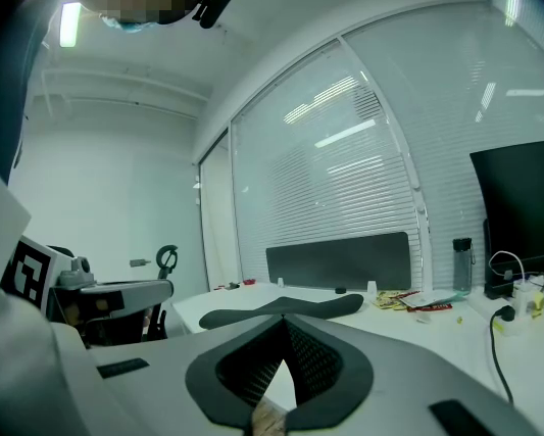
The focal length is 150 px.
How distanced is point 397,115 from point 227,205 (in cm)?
166.9

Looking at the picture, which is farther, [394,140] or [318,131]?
[318,131]

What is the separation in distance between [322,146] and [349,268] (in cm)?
65.5

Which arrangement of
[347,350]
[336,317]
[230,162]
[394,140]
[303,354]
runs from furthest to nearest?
[230,162] → [394,140] → [336,317] → [303,354] → [347,350]

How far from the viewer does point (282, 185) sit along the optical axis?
38.99 inches

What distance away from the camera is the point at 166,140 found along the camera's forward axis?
190.3 cm

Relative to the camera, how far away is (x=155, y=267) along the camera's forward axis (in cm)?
147.7

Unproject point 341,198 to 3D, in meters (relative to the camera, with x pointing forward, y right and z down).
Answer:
(0.706, 0.334, -0.100)

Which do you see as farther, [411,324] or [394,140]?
[394,140]

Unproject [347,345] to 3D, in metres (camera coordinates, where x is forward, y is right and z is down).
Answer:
(0.052, 0.034, 0.059)

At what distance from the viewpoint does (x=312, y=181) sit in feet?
2.723

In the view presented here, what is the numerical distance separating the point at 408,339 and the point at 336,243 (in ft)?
1.607

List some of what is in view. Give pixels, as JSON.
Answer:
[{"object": "flat dark mat", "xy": [279, 306]}]

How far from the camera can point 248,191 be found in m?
1.237

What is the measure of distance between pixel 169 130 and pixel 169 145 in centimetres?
28.2

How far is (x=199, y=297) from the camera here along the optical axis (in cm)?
84.2

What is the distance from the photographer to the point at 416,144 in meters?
0.463

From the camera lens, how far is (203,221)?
201.4 cm
